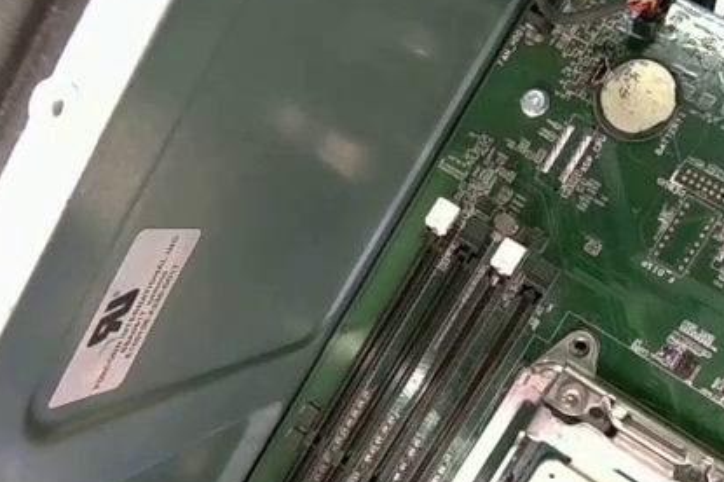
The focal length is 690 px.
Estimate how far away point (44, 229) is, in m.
0.060
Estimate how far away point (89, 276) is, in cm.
8.9
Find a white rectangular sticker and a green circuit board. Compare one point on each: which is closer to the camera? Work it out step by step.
White rectangular sticker: at (149, 271), depth: about 10.2 cm
Green circuit board: at (691, 243), depth: about 18.6 cm
Depths: 10.2 < 18.6
Answer: white rectangular sticker
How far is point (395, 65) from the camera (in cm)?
14.2
